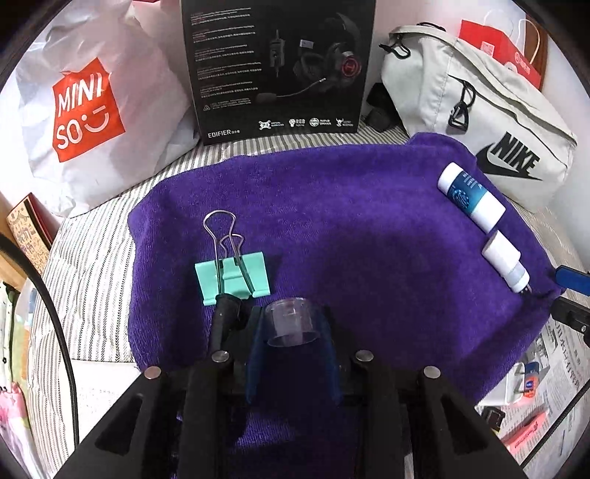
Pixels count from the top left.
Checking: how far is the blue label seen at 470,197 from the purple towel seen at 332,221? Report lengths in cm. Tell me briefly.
Approximately 14.4 centimetres.
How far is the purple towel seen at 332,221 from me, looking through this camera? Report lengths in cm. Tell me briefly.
About 16.9 centimetres.
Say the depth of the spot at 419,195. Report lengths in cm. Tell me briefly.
Estimated at 19.0 centimetres.
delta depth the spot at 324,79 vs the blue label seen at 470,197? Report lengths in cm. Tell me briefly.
Roughly 4.1 centimetres farther from the camera.
